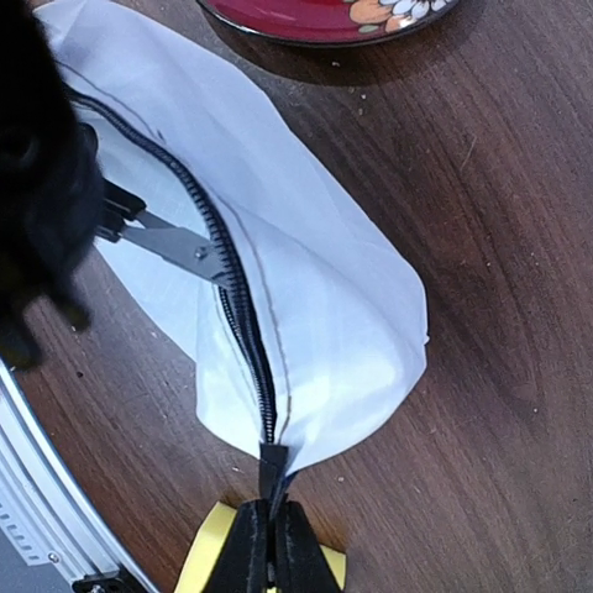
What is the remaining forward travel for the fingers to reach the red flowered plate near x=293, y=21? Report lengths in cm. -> ~14.3 centimetres
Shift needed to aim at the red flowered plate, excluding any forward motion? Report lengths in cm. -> 1.1 centimetres to the right and 13.6 centimetres up
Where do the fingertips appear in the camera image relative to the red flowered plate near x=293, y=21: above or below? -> below
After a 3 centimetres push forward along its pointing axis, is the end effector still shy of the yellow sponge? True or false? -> true
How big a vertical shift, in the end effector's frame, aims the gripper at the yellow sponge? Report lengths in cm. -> 11.2 centimetres down
